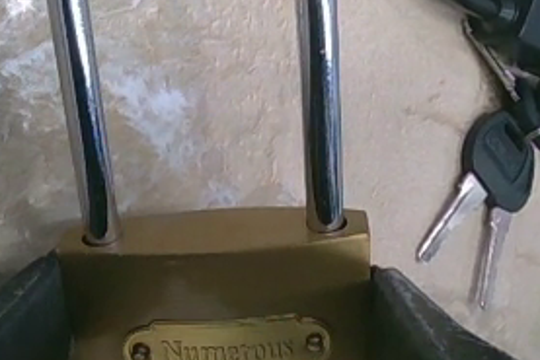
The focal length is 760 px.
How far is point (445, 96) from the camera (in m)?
0.25
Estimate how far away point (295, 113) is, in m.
0.20
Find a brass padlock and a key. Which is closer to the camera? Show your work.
Brass padlock: at (219, 320), depth ≈ 13.6 cm
Key: at (496, 158), depth ≈ 26.0 cm
Compare the depths: 13.6 < 26.0
Closer: brass padlock
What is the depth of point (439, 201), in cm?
25.1
